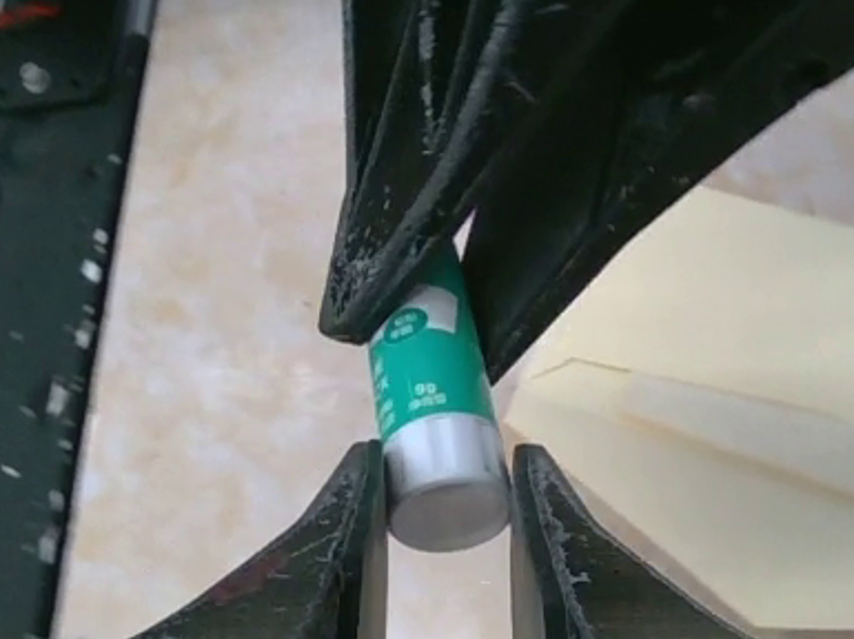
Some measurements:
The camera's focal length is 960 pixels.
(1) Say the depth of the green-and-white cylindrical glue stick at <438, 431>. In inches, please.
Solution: Maybe 5.6 inches.
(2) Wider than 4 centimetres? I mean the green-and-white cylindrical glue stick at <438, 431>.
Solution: no
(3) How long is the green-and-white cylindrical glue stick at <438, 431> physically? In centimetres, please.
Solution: 4.6 centimetres.
